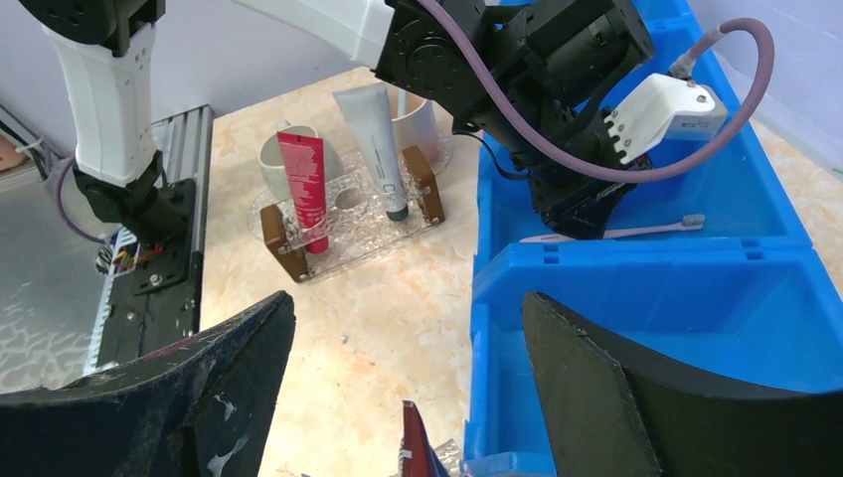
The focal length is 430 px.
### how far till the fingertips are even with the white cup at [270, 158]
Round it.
~34 centimetres.

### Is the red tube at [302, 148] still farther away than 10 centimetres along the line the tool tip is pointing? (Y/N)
Y.

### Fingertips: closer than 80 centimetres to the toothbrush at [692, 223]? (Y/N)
Y.

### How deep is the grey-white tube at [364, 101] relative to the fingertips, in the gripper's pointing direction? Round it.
~27 centimetres.

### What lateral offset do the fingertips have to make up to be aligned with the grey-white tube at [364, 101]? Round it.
Left: 5 centimetres.

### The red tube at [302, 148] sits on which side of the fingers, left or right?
Left.

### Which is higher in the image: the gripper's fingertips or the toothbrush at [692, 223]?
The toothbrush at [692, 223].

